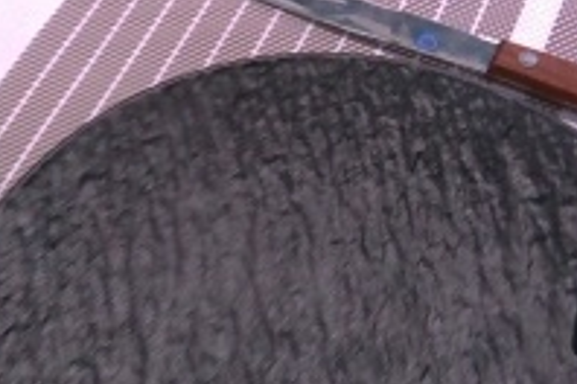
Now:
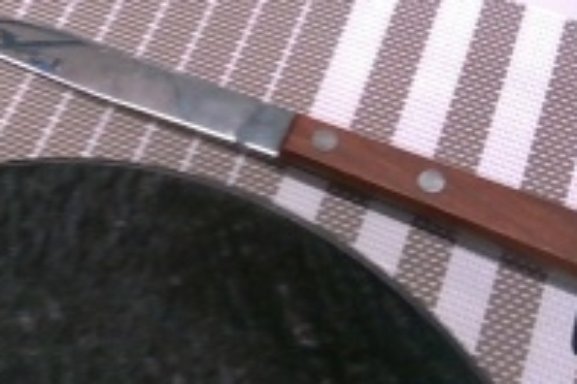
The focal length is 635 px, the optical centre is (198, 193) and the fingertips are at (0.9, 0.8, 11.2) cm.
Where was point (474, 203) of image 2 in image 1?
out of view
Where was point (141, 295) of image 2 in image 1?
[391, 156]
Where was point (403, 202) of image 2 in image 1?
out of view
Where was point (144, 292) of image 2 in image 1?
[393, 154]
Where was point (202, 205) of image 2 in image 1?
[444, 89]
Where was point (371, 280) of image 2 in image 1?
out of view
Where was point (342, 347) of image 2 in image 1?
[557, 195]
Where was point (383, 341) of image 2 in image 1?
out of view
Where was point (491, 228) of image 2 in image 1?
out of view
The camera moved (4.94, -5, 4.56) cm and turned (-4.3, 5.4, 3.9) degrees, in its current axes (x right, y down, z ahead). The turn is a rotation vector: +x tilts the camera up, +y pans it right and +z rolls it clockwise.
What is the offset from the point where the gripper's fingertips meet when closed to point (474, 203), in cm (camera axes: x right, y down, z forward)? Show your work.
In image 1: out of view, so can't triangulate
Depth: about 14.9 cm
Right of the camera = (x - centre x) * depth / focal length = (474 - 198) * 14.9 / 635 = 6.5 cm
Down from the camera = (y - centre y) * depth / focal length = (203 - 193) * 14.9 / 635 = 0.2 cm
Offset = (right, down, depth) - fingertips = (6.5, 0.2, 14.9) - (0.9, 0.8, 11.2) = (5.6, -0.6, 3.7) cm
Between the fingers? no
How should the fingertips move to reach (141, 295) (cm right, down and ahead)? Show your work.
In image 1: (391, 156)
Lens distortion: small
With the camera's turn undone = (391, 156) rotated by (4.3, -5.4, -3.9) degrees = (324, 98)
Parallax in y = 98 - 295 = -197 px
Pixels from centre = 98 - 193 = -95 px
Depth = (focal length * move down - pixels from centre * move ahead) / parallax = (635 * (-5) - (-95) * 4.56) / (-197) = (-3175 - (-433.2)) / (-197) = -2741.8 / (-197) = 13.9 cm
Right of the camera = (x - centre x) * depth / focal length = (141 - 198) * 13.9 / 635 = -1.2 cm
Down from the camera = (y - centre y) * depth / focal length = (295 - 193) * 13.9 / 635 = 2.2 cm
Offset = (right, down, depth) - fingertips = (-1.2, 2.2, 13.9) - (0.9, 0.8, 11.2) = (-2.1, 1.4, 2.7) cm
Between the fingers? no
